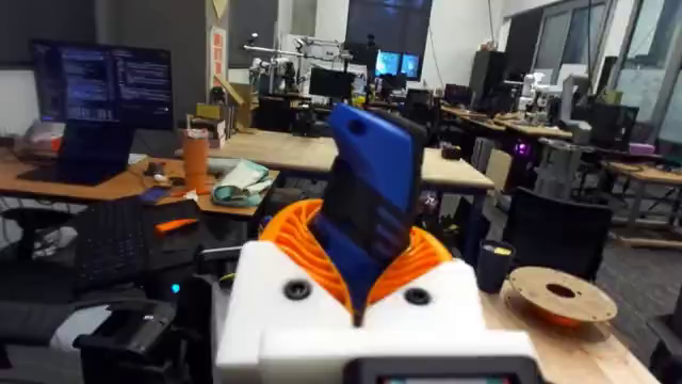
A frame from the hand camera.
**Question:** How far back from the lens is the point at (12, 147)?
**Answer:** 1.92 meters

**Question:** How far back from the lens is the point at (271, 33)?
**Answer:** 5.62 meters

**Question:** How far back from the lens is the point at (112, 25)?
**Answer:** 3.09 meters

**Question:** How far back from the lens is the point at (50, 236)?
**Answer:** 2.21 meters

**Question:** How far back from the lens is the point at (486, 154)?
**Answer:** 4.80 meters

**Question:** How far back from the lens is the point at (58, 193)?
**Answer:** 1.45 meters

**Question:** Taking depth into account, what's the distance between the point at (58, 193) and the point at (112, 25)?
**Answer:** 2.24 meters

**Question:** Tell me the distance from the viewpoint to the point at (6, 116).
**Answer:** 2.23 meters

